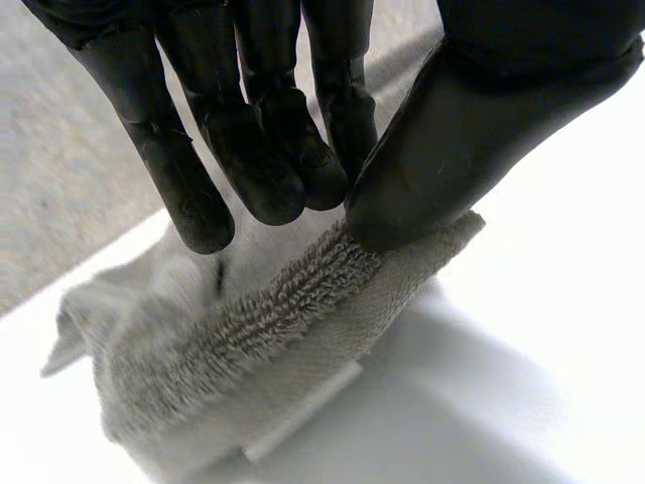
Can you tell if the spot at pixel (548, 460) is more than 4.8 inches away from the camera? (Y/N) Y
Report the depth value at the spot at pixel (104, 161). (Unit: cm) 59.4 centimetres
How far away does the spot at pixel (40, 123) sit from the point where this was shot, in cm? 54.6 centimetres
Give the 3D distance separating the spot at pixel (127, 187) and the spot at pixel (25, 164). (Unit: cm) 13.0 centimetres
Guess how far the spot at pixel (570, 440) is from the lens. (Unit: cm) 21.0 centimetres
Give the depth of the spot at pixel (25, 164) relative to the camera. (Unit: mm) 544 millimetres
